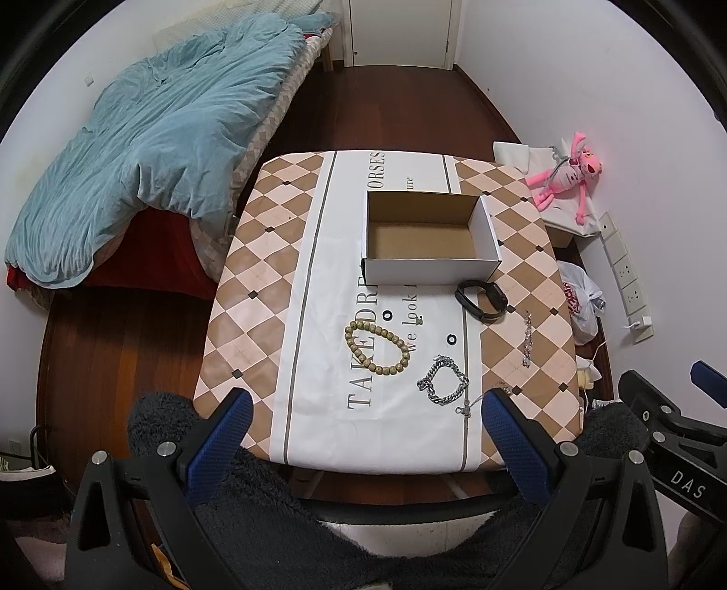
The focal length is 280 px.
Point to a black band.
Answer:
(482, 299)

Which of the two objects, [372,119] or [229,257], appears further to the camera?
[372,119]

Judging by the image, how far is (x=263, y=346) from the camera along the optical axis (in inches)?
14.38

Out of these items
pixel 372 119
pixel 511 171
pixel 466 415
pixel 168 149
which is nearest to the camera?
pixel 466 415

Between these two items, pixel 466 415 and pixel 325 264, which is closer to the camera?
pixel 466 415

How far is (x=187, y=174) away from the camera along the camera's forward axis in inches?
15.11

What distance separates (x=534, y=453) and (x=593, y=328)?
935 mm

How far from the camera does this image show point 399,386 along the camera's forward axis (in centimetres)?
34.2

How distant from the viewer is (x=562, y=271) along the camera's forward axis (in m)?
0.77

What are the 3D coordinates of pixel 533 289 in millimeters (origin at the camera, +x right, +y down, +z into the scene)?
(268, -30, 388)

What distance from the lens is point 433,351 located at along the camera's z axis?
1.174ft

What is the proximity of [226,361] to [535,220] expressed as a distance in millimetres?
580

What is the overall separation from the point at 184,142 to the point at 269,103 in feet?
1.13

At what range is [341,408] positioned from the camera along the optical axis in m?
0.33

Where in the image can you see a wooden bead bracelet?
(377, 347)

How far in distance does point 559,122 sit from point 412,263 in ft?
3.69

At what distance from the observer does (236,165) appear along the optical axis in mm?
498

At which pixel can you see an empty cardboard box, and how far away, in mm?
[427,236], 426 mm

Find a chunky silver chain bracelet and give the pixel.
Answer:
[443, 385]

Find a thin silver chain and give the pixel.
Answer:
(527, 338)

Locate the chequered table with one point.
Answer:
(255,290)

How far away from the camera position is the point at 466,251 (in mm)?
414

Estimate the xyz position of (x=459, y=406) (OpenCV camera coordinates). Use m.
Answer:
(0.120, 0.126, 0.329)
